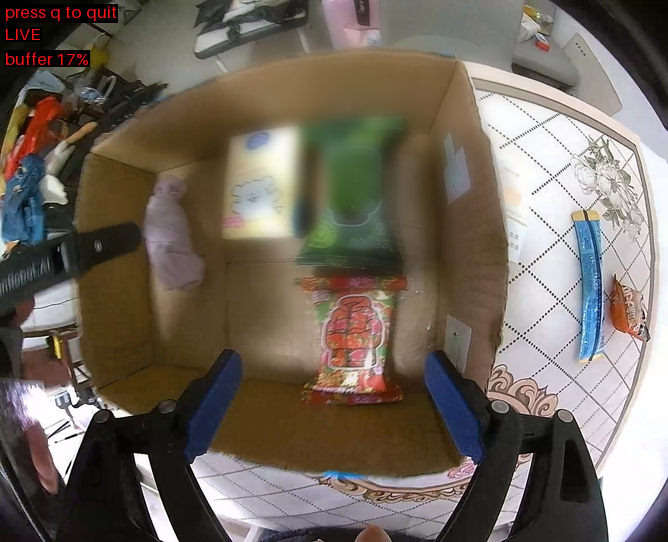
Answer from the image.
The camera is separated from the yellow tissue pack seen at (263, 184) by 180 millimetres.
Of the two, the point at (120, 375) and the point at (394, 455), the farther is the point at (120, 375).
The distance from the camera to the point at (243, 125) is 182 millimetres.
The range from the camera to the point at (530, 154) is 185 millimetres.
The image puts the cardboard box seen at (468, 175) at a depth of 130 millimetres.
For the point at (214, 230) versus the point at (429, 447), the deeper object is the point at (214, 230).
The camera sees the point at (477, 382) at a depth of 119 millimetres.
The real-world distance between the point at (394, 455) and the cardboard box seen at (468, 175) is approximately 177 millimetres.
